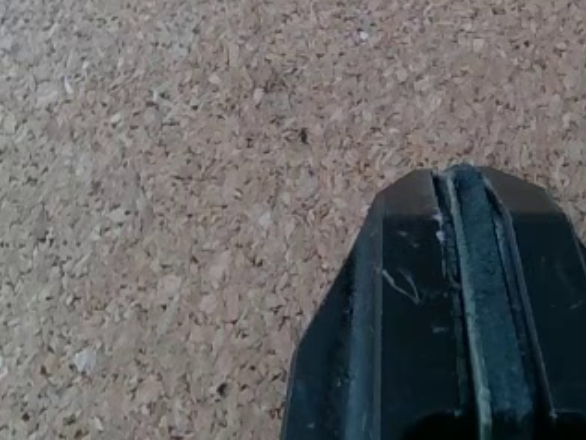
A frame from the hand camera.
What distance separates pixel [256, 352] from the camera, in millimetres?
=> 106 mm
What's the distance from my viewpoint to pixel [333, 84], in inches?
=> 4.7 in
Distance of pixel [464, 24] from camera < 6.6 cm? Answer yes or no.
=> no
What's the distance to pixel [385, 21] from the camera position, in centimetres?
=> 12.0 cm
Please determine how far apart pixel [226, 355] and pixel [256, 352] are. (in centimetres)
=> 0.4 cm
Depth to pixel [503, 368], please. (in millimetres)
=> 61 mm
